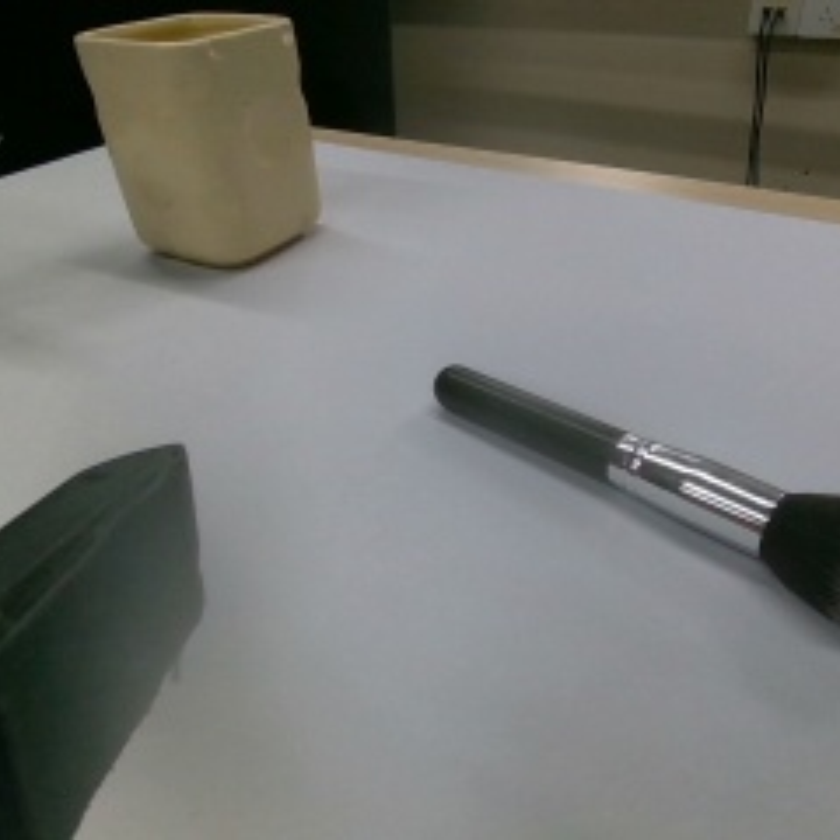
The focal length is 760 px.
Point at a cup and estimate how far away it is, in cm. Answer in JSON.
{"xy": [190, 75], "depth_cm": 33.3}
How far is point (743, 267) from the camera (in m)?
0.37
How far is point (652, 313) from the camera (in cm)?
33.3
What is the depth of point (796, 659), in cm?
18.4
